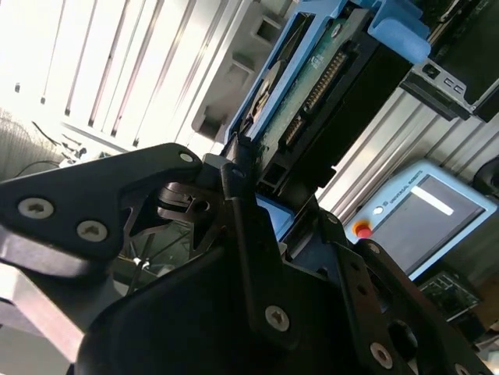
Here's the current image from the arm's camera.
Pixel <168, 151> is 41.2 centimeters above the table.
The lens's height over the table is 51.1 centimeters.
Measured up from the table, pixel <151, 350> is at 47.9 centimeters.
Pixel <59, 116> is 0.0 centimeters above the table.
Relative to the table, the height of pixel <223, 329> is 47.1 centimeters.
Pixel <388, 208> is 3.5 centimeters above the table.
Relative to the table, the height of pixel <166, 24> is 0.0 centimeters.
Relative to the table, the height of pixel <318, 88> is 39.3 centimeters.
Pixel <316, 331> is 46.5 centimeters above the table.
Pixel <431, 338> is 46.0 centimeters above the table.
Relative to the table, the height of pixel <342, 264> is 44.3 centimeters.
